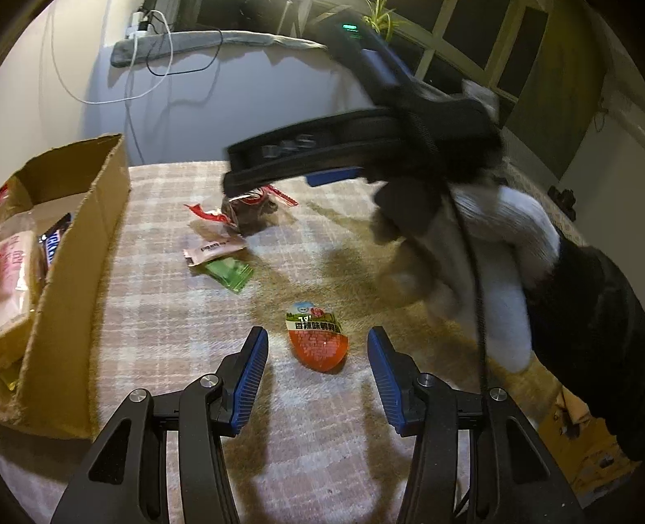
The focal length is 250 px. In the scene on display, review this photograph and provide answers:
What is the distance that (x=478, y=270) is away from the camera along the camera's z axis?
11.5 centimetres

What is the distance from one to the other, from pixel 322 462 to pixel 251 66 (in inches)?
29.38

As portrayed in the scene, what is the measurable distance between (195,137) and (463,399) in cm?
76.1

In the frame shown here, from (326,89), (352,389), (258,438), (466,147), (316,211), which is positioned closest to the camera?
(466,147)

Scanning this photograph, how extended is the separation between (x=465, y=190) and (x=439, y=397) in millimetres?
87

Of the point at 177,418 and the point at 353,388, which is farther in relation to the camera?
the point at 353,388

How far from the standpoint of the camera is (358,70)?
94 millimetres

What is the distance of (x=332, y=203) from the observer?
0.276 m

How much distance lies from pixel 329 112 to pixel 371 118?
69.7cm

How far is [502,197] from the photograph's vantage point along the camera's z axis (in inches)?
3.53

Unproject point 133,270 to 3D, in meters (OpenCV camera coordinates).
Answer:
(-0.141, 0.006, 0.150)

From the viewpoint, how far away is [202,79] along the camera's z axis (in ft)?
1.526

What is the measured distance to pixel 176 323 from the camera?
137mm

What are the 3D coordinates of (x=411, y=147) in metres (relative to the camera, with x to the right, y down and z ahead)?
(0.037, -0.048, 0.093)

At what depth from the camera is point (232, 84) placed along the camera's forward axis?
50.7 centimetres

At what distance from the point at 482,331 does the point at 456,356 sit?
7.0 cm

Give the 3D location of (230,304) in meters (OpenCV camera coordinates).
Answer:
(-0.062, 0.028, 0.160)

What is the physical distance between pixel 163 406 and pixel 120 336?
91 millimetres

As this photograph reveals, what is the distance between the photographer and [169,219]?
0.195 m

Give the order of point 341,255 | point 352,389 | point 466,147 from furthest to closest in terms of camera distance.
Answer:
point 341,255
point 352,389
point 466,147

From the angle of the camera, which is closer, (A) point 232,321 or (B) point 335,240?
(A) point 232,321

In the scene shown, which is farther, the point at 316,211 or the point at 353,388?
the point at 316,211

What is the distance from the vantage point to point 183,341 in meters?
0.131
